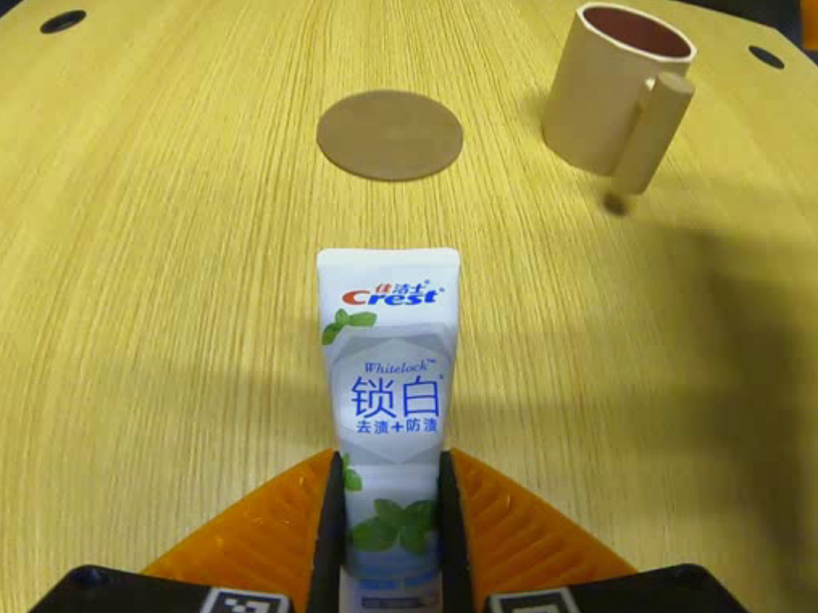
Q: Working up from the photo's lower edge, would the white toothpaste tube be met later than the beige cup?
(A) no
(B) yes
A: (A) no
Q: Taking x as the pixel column, increasing rightward, which object would argmin over x return: the beige cup or the white toothpaste tube?
(A) the white toothpaste tube
(B) the beige cup
A: (A) the white toothpaste tube
Q: Would nudging the white toothpaste tube rightward in the camera's view give it more room from the beige cup?
(A) no
(B) yes
A: (A) no
